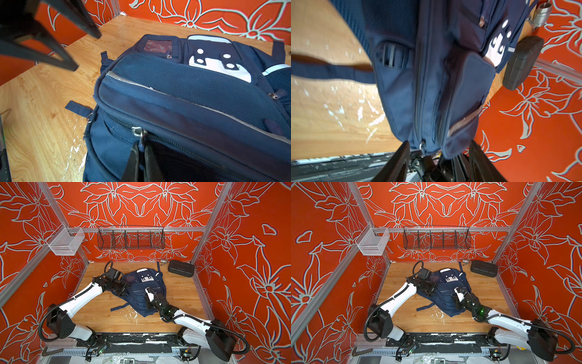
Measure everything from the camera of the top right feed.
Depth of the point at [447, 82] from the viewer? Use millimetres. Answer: 140 millimetres.
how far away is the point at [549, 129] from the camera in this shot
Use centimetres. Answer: 51.8 centimetres.
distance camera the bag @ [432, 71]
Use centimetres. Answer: 13.3 centimetres.
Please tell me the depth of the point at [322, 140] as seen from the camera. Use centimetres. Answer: 20.3 centimetres.
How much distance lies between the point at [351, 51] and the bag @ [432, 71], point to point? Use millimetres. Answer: 132 millimetres.
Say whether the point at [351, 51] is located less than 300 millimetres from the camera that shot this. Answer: Yes.
